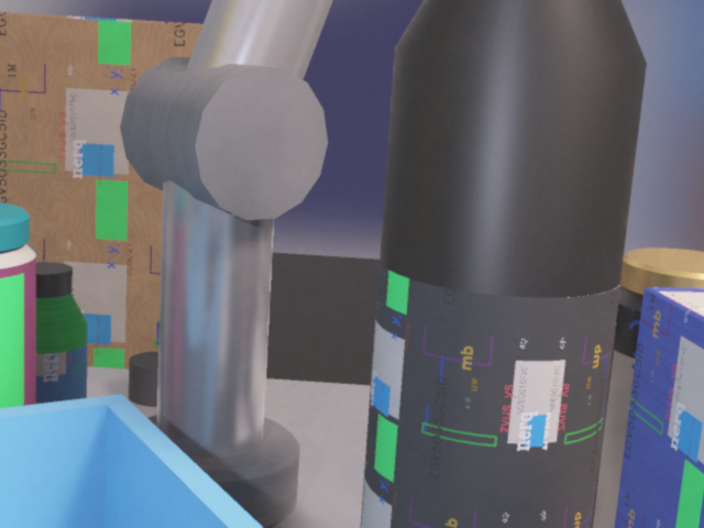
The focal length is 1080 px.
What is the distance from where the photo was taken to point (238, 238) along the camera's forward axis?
0.49m

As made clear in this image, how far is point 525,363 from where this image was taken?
0.36 m

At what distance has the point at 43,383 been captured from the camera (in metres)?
0.57

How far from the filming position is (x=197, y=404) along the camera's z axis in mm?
505

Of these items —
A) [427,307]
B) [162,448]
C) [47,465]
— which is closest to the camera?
[427,307]

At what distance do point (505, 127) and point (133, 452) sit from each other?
0.658ft

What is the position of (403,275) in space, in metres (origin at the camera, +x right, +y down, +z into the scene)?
(0.018, 0.004, 0.376)

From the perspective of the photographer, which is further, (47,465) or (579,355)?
(47,465)

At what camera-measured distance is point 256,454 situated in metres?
0.52

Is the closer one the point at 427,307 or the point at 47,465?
the point at 427,307

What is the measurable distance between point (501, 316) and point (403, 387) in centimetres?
4.6

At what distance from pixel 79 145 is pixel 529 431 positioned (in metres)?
1.82

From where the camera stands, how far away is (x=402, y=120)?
37.2 cm

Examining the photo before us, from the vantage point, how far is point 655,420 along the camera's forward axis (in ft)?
1.03

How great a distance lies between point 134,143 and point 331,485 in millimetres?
210

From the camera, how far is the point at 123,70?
2.03m

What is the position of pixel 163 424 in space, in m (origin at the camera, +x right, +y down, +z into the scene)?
(-0.091, 0.077, 0.517)

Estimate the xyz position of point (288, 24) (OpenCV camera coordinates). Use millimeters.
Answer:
(-28, -108, 483)

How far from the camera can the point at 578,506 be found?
1.271ft

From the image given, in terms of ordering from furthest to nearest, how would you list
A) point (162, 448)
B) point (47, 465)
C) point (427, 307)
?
1. point (47, 465)
2. point (162, 448)
3. point (427, 307)

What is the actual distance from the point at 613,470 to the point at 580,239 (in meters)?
0.17
